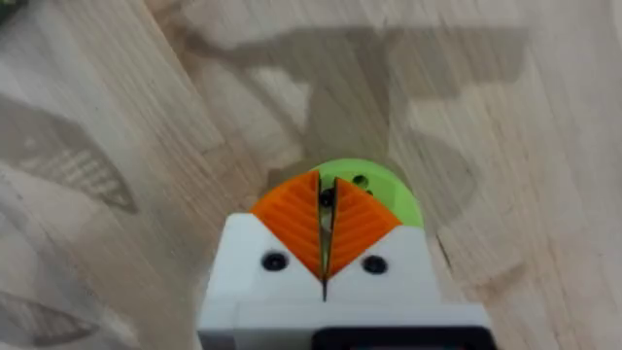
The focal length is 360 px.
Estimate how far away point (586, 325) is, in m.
0.26
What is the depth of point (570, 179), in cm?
23.0
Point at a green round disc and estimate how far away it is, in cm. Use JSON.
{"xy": [390, 190], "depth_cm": 20.3}
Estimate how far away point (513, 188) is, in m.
0.23
